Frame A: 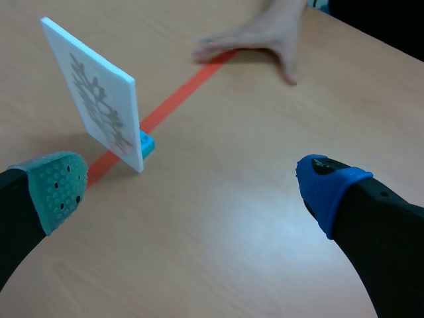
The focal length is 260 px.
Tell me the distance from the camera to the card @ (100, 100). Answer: About 23 centimetres from the camera.
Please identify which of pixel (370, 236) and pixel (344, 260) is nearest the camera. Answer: It looks like pixel (370, 236) is nearer.
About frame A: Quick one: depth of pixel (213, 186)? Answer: Estimated at 32 centimetres.
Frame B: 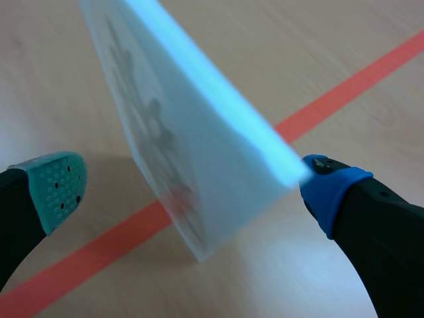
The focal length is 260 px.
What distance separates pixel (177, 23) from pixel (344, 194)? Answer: They're about 26 centimetres apart.
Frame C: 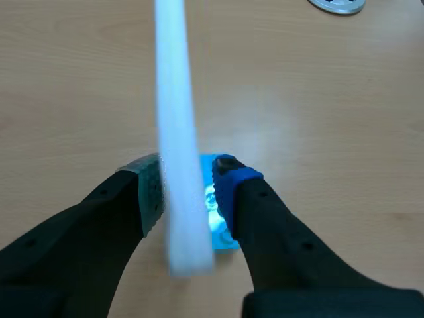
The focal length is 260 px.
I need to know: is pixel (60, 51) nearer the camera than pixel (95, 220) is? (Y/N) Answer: N.
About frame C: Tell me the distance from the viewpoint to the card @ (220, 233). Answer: Somewhere near 16 centimetres.
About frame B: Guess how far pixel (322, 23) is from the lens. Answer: Somewhere near 29 centimetres.
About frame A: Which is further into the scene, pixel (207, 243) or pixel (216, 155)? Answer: Pixel (216, 155) is deeper.
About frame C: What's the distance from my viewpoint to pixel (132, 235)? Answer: The camera is 9 centimetres from pixel (132, 235).
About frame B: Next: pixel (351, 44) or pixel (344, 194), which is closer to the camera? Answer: Pretty sure it's pixel (344, 194).
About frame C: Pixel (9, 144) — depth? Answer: I'd estimate 19 centimetres.
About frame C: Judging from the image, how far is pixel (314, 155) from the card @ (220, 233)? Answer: Around 12 centimetres.
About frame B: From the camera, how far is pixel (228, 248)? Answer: I'd say 18 centimetres.
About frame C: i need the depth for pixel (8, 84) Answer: 21 centimetres or so.
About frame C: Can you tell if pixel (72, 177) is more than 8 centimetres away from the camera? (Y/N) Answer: Y.
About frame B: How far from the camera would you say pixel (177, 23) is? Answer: I'd say 27 centimetres.
